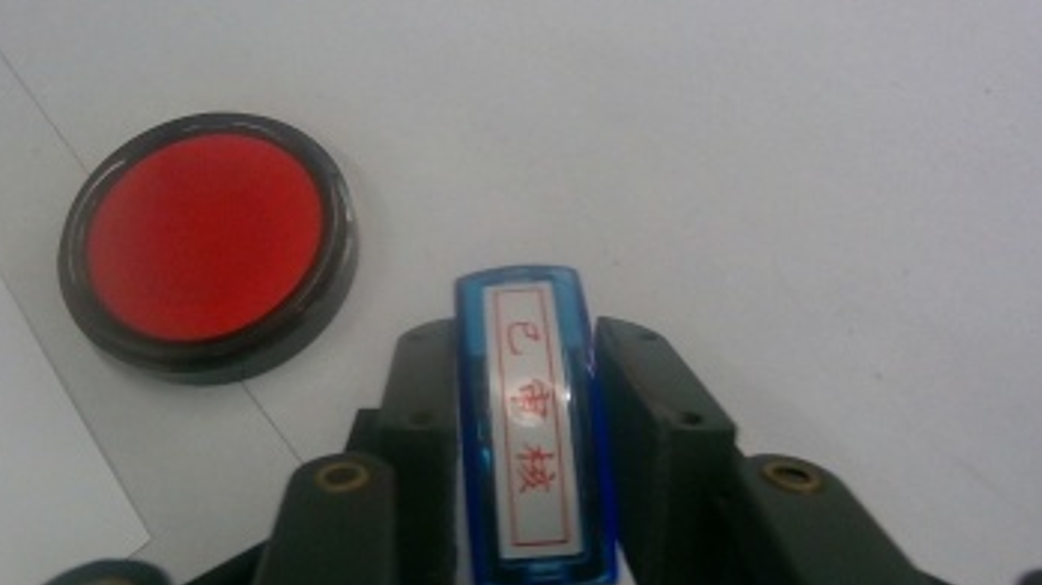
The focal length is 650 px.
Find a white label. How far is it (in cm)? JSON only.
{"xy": [535, 476], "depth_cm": 8.8}
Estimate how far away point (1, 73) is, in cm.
18.6
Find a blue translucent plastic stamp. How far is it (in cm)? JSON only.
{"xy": [532, 422], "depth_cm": 9.0}
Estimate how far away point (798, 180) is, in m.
0.166
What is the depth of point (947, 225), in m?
0.160
